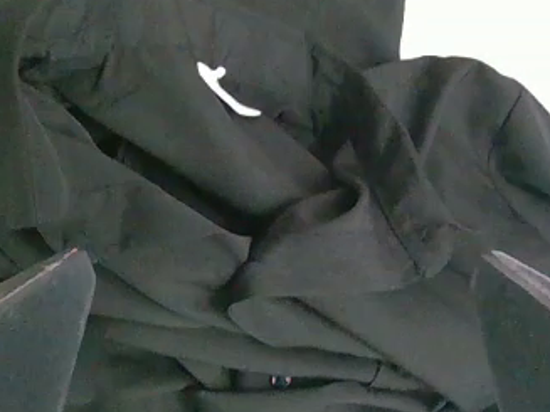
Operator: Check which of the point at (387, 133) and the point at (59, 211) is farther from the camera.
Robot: The point at (387, 133).
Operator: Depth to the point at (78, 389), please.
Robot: Around 296mm.
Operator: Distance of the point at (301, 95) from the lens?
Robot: Around 357mm.
